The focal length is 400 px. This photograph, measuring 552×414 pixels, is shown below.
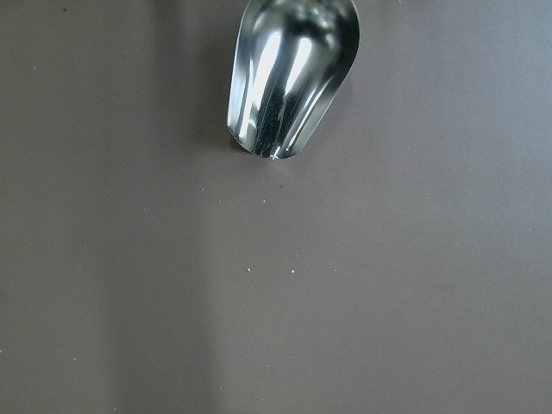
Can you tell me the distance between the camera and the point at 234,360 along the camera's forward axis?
35.9 centimetres

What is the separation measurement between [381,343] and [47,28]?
0.41 metres

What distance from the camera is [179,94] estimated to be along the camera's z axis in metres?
0.36

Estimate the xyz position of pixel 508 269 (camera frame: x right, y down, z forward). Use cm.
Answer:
(21.4, 5.9, 36.9)

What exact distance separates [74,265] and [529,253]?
0.41 metres

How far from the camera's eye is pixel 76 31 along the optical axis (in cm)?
35.3

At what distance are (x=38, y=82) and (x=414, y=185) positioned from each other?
1.144ft

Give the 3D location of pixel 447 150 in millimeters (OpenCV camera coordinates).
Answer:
(156, -51, 366)

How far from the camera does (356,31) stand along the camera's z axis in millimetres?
330

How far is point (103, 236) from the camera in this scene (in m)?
0.35

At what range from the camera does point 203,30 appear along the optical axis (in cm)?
35.7

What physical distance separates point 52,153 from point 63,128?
0.03 m

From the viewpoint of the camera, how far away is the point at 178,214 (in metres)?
0.36

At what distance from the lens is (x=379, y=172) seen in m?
0.36

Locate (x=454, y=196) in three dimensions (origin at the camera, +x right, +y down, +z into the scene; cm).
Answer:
(16.3, -0.9, 36.6)

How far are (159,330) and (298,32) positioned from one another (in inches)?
11.22

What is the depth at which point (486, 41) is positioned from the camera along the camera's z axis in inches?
14.45

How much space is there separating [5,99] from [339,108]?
0.972 feet
